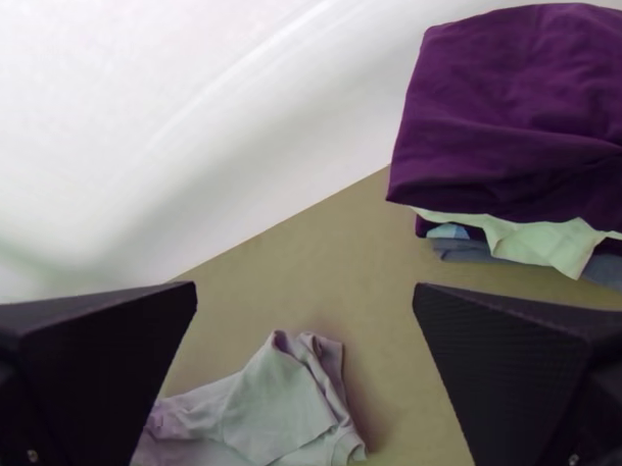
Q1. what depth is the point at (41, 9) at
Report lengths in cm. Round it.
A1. roughly 25 centimetres

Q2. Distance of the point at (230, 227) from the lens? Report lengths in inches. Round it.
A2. roughly 26 inches

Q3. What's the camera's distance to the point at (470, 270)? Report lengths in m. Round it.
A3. roughly 0.37 metres

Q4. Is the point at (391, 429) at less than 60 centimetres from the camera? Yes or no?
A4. yes

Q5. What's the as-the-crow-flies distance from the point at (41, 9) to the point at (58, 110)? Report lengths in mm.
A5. roughly 159 millimetres

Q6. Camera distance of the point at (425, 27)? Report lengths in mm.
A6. roughly 380 millimetres

